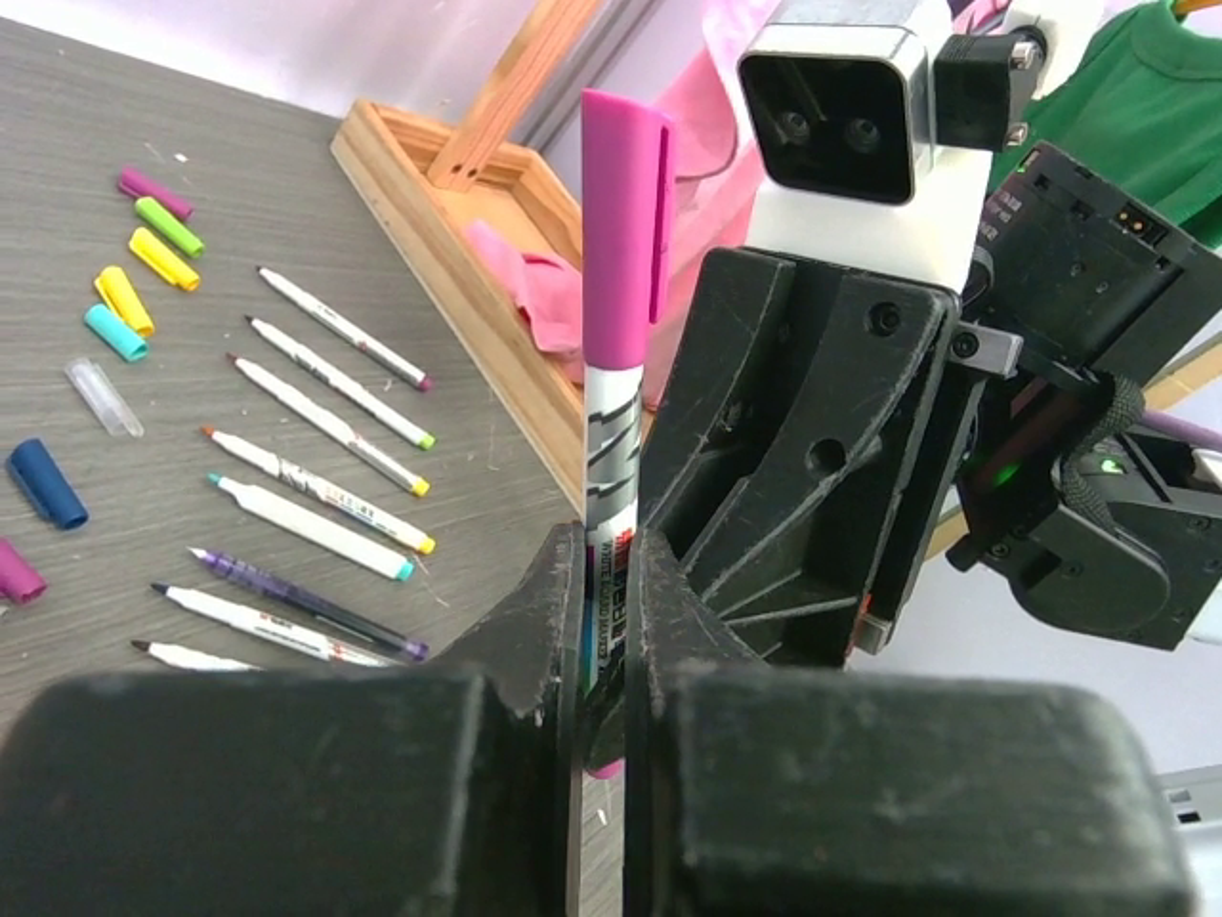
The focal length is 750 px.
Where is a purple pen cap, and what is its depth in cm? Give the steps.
Location: (625, 134)
Endpoints: (627, 100), (627, 367)
Apparent size = 367 − 100 = 267 px
Actual size ≈ 4.0 cm
Depth = focal length × actual size ÷ apparent size = 750 × 4.0 ÷ 267 = 11.2 cm
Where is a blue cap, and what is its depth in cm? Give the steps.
Location: (35, 472)
Endpoints: (18, 446), (73, 528)
Apparent size = √((73 − 18)² + (528 − 446)²) = 99 px
Actual size ≈ 4.3 cm
Depth = focal length × actual size ÷ apparent size = 750 × 4.3 ÷ 99 = 32.6 cm
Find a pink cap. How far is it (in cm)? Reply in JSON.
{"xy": [23, 583], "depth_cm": 28.0}
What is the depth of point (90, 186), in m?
0.435
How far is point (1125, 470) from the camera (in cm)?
24.9
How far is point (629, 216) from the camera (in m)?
0.111
